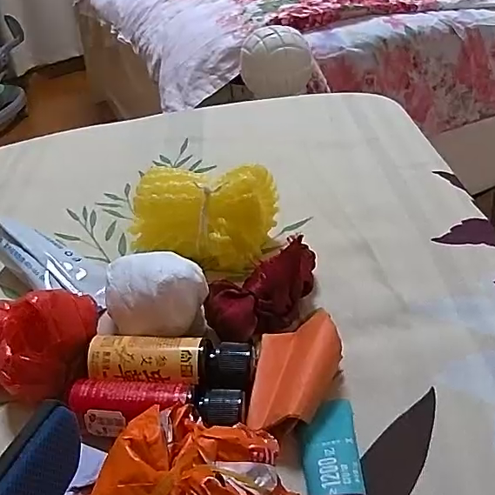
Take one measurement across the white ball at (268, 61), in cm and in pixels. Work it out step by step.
Actual span ≈ 9.0 cm
Edge pixels: (241, 61), (314, 61)
Apparent span = 314 − 241 = 73 px
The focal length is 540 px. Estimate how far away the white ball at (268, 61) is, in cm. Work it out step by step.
Depth = focal length × actual span ÷ apparent span = 540 × 9.0 ÷ 73 = 66.6 cm
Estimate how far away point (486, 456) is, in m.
0.189
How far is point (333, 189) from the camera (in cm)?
33.8
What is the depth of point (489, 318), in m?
0.247
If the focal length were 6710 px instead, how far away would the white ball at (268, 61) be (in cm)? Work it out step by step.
Depth = focal length × actual span ÷ apparent span = 6710 × 9.0 ÷ 73 = 827.3 cm
